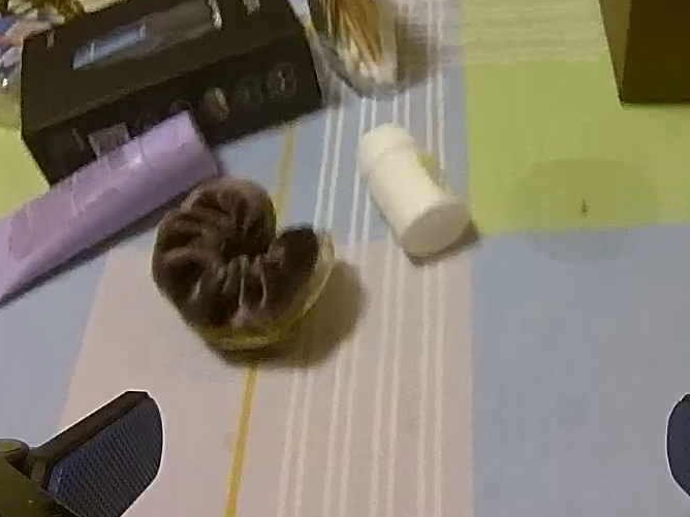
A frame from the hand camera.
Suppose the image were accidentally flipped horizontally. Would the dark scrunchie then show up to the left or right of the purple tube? left
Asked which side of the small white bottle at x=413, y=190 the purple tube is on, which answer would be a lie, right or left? right
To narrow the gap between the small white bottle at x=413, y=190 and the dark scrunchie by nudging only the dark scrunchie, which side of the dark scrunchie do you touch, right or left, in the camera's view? left
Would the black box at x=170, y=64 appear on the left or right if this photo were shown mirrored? right
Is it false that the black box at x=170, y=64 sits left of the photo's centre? no
